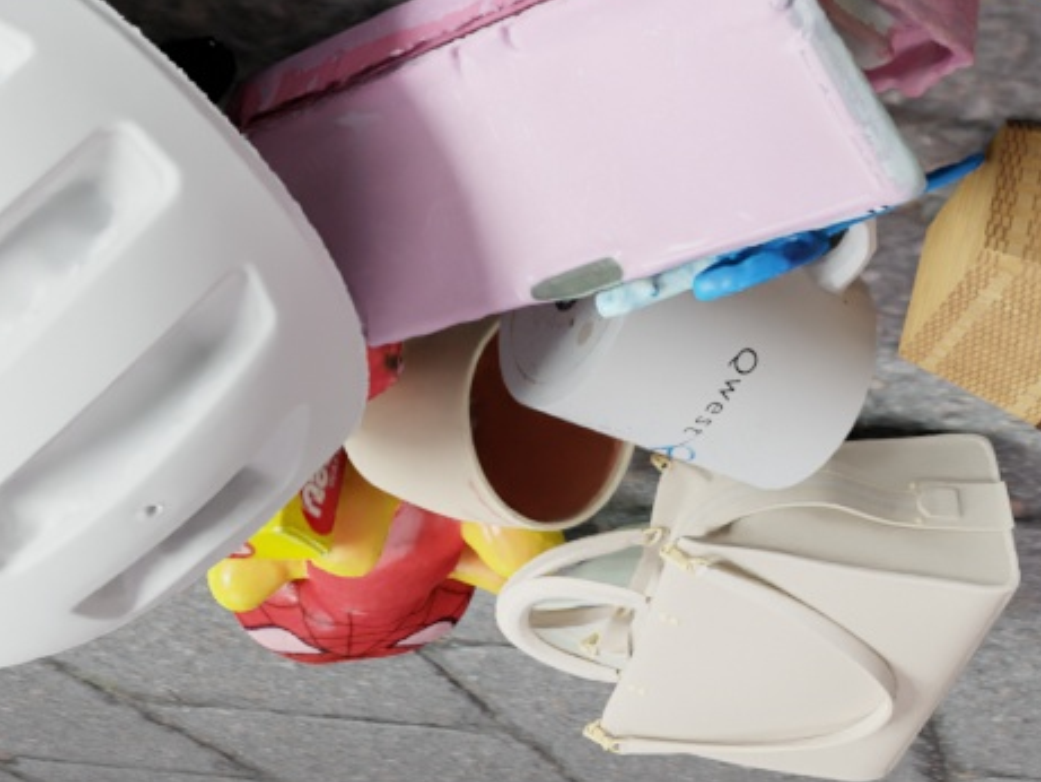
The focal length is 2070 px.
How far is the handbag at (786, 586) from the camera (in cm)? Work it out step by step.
Endpoints: (497, 626), (1017, 560)
Physical size ≈ 22.6 cm
Size in the image = √((1017 - 497)² + (626 - 560)²) = 524 px
Depth = focal length · physical size / size in the image = 2070 · 22.6 / 524 = 89.3 cm
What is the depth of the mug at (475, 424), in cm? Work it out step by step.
Endpoints: (406, 342), (593, 517)
Physical size ≈ 10.0 cm
Size in the image = √((593 - 406)² + (517 - 342)²) = 256 px
Depth = focal length · physical size / size in the image = 2070 · 10.0 / 256 = 80.9 cm
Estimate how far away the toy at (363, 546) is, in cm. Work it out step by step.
Endpoints: (208, 582), (560, 533)
Physical size ≈ 16.5 cm
Size in the image = √((560 - 208)² + (582 - 533)²) = 355 px
Depth = focal length · physical size / size in the image = 2070 · 16.5 / 355 = 96.2 cm
